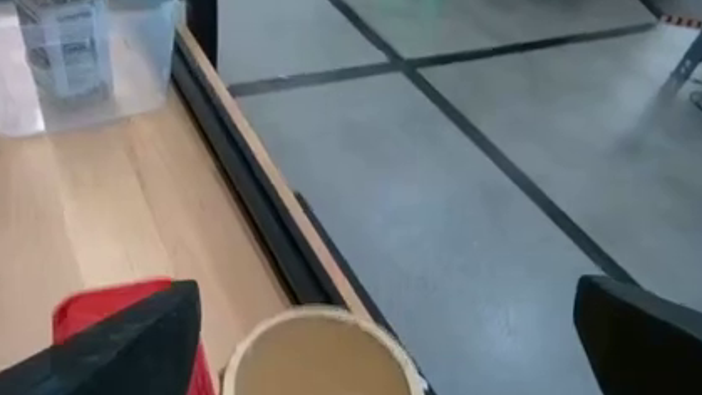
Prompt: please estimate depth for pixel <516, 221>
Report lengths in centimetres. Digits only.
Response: 168.6

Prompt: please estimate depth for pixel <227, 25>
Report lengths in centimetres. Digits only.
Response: 219.6

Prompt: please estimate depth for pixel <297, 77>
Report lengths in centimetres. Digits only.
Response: 202.2

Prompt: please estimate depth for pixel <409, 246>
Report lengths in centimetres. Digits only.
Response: 151.8

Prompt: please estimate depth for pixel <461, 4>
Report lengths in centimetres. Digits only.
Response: 281.5

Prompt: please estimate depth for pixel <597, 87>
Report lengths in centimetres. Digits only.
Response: 243.7

